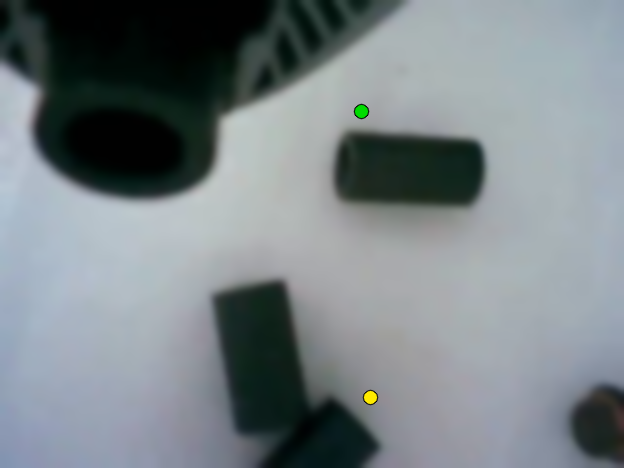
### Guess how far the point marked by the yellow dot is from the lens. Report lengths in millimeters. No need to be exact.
251 millimetres

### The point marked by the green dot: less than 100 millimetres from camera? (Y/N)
N

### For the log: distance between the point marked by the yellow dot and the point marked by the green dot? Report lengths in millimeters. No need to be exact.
163 millimetres

